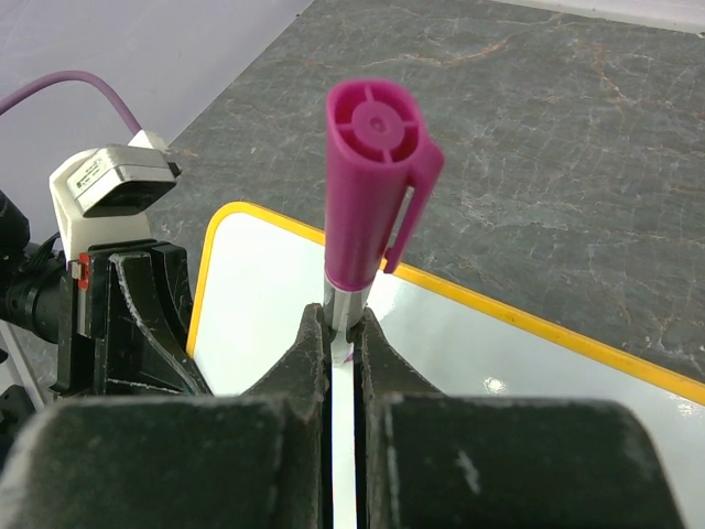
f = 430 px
between the board at (270, 314) and the marker at (373, 187) which is further from camera -> the board
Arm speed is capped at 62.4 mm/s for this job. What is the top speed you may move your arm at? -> 62.4 mm/s
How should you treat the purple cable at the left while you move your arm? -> Keep clear of it so that it doesn't get snagged or pulled.
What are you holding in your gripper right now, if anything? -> You are holding a marker with a magenta cap between your fingers.
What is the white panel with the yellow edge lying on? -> A grey marbled surface
